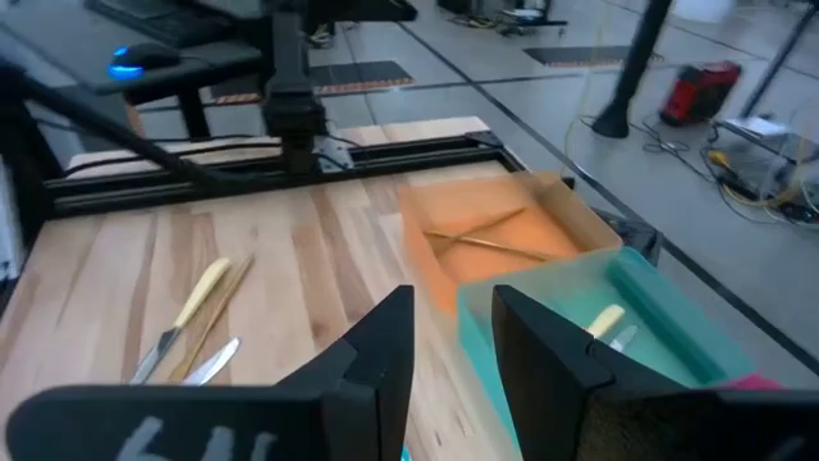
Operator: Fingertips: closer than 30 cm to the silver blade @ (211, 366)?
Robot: No.
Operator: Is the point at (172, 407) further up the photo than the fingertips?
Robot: No.
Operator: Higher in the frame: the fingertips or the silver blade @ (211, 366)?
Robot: The fingertips.
